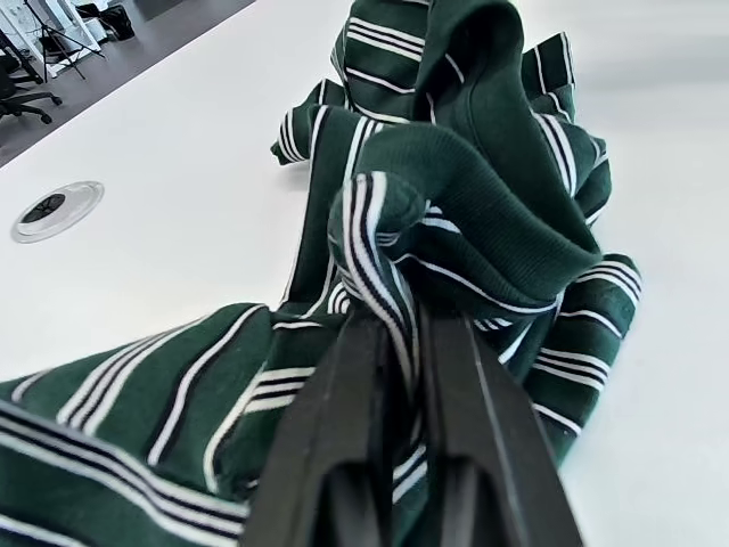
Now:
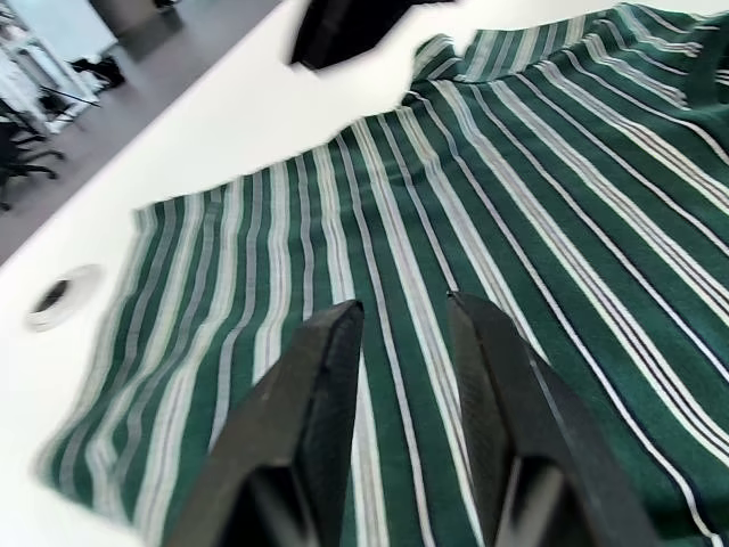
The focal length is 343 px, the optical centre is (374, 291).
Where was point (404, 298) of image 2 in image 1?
moved
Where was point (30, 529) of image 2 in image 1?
out of view
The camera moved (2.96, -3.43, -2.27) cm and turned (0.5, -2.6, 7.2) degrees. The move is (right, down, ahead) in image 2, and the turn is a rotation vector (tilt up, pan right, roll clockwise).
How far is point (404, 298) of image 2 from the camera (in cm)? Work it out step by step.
In image 1: it moved, so can't triangulate
Depth by eye ≈ 20.4 cm
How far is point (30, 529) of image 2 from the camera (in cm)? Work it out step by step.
In image 1: out of view, so can't triangulate
Depth by eye ≈ 18.4 cm
